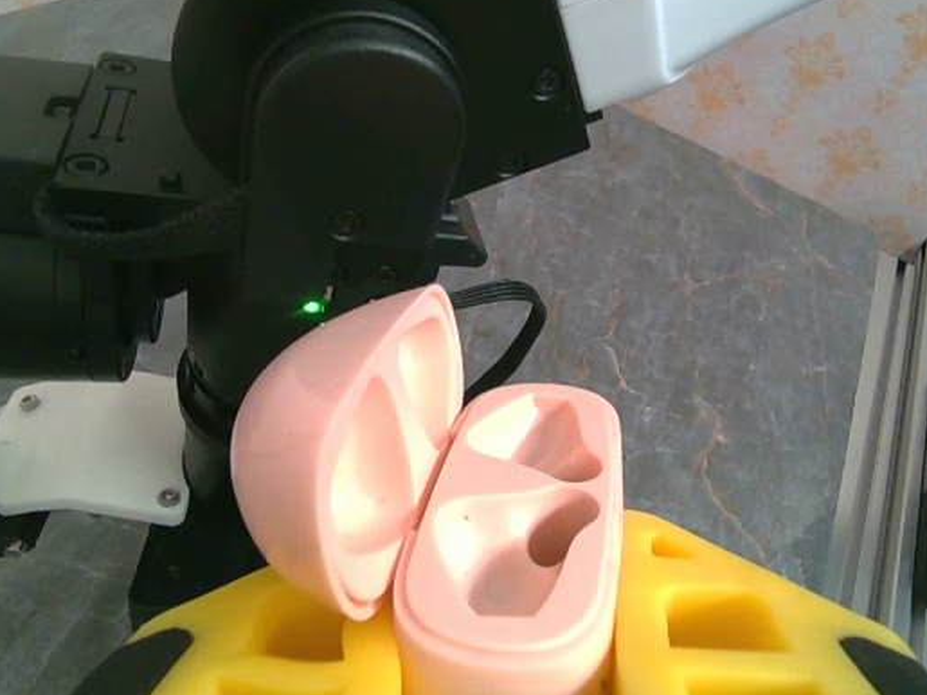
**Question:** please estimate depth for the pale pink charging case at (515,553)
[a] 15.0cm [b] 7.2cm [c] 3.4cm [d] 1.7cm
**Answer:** b

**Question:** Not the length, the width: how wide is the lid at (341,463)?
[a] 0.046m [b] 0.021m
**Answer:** b

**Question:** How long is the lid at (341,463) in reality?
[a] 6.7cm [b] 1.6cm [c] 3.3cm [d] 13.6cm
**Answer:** c

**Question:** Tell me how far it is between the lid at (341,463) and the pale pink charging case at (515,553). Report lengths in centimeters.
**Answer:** 2.0cm

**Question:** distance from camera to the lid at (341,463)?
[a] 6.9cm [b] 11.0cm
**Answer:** a

